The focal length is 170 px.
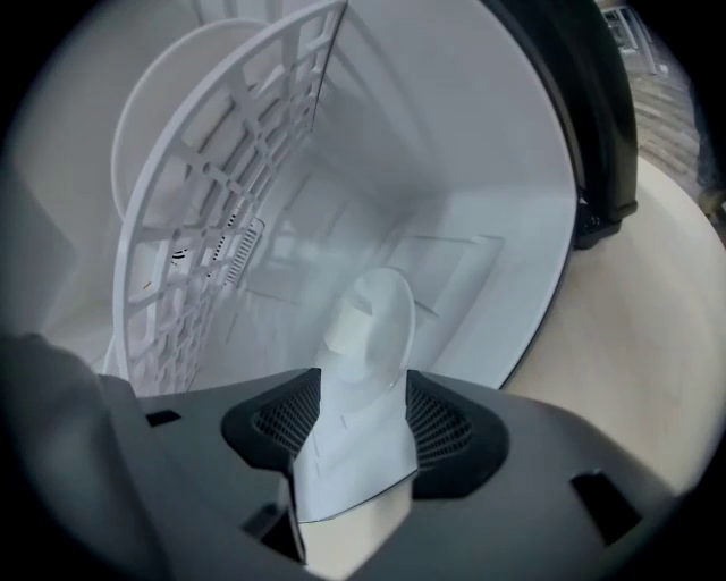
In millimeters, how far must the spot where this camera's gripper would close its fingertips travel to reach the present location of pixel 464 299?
90

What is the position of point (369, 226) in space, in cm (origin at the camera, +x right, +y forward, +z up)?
(0.9, 22.6, 8.5)

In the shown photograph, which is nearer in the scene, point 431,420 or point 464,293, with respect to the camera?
point 431,420

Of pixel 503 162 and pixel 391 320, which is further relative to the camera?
pixel 391 320

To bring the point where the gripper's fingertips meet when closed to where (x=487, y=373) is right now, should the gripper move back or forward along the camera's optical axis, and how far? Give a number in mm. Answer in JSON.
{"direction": "back", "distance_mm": 29}

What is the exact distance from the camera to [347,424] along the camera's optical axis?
0.451ft

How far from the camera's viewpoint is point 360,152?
0.527 ft

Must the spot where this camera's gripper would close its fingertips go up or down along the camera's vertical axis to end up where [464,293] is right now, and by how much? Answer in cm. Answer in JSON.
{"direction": "up", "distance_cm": 5.0}

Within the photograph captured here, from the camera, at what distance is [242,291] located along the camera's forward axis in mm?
200

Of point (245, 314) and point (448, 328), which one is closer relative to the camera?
point (448, 328)

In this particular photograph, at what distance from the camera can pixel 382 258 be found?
8.84 inches

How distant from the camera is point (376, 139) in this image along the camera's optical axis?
0.422ft

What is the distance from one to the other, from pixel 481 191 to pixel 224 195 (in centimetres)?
19.5

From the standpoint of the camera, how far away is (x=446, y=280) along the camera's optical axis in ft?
0.418

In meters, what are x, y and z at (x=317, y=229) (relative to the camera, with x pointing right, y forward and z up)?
(-0.058, 0.209, 0.075)

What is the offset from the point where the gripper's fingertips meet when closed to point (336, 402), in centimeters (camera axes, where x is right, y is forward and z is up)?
(-2.1, 5.7, -6.8)

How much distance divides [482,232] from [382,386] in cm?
14.7

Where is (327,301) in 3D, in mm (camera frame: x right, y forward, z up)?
(-50, 240, -18)

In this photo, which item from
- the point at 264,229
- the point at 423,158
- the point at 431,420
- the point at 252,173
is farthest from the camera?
the point at 264,229

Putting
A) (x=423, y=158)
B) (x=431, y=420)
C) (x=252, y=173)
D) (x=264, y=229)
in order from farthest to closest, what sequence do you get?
(x=264, y=229) → (x=423, y=158) → (x=252, y=173) → (x=431, y=420)

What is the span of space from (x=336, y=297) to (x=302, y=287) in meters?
0.050

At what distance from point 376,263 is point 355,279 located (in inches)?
1.46

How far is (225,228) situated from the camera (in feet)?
0.385

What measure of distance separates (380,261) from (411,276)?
0.070 metres

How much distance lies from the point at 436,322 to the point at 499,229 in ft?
0.275

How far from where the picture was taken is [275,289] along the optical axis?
21.4 centimetres

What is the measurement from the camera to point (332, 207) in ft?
0.674
